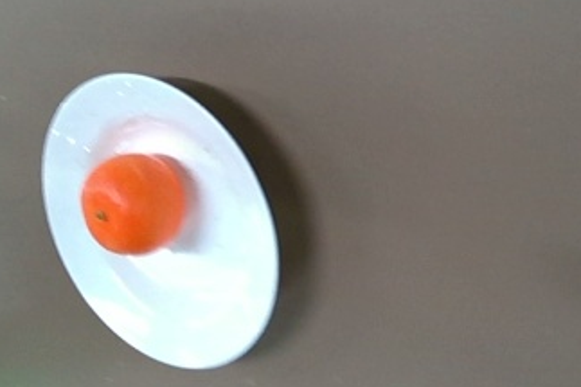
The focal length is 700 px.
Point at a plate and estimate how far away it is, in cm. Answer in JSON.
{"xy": [209, 294], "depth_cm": 52.6}
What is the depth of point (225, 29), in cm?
46.4
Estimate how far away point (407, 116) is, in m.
0.409
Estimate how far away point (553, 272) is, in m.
0.387
